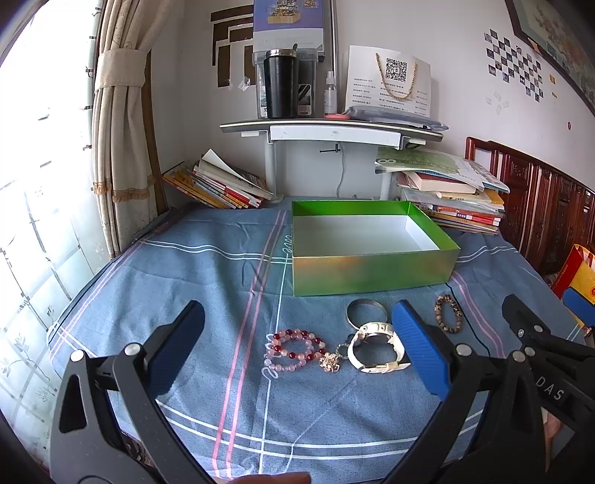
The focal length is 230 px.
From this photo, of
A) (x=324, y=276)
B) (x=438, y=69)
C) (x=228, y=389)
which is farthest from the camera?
(x=438, y=69)

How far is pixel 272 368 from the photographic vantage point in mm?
231

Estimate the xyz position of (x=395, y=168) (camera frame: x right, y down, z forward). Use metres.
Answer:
(0.207, -0.143, 0.435)

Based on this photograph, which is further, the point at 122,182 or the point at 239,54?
the point at 239,54

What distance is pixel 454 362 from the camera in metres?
0.058

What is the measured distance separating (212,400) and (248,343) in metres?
0.089

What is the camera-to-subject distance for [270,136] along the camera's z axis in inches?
15.92

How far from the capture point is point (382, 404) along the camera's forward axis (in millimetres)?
181

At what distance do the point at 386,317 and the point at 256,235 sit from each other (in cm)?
32.1

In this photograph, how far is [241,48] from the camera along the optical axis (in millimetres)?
514

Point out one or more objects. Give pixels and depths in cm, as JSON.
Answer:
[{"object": "blue striped cloth", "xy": [186, 268], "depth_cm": 39.3}]

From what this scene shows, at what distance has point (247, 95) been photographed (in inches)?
23.51

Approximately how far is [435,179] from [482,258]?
0.683ft

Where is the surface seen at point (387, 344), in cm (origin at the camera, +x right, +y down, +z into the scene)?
(11.5, 13.9, 25.3)

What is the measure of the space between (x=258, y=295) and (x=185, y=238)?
27.0 cm

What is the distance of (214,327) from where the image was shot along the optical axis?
28.2 centimetres

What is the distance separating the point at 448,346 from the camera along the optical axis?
0.066 metres

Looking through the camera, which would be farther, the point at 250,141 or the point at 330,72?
the point at 250,141
